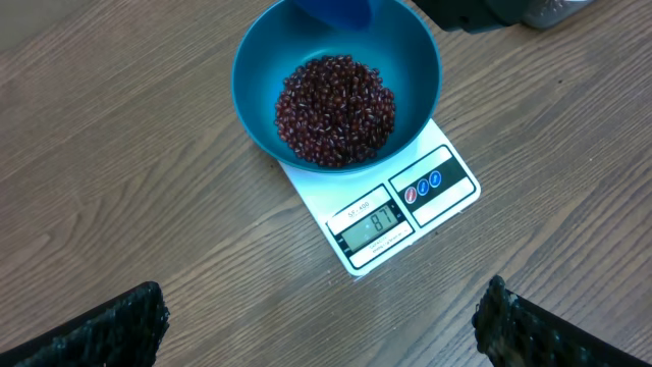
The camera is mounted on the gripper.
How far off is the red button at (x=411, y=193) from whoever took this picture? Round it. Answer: around 13 inches
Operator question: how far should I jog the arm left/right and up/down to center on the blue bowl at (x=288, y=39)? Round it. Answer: left 1 inch, up 2 inches
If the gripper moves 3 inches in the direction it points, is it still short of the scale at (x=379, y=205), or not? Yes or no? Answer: yes
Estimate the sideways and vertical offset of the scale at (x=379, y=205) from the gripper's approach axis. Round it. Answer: right 2 inches; down 3 inches
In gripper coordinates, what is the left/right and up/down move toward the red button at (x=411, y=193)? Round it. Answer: right 3 inches; down 3 inches
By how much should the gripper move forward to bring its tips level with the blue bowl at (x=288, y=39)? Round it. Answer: around 10 inches
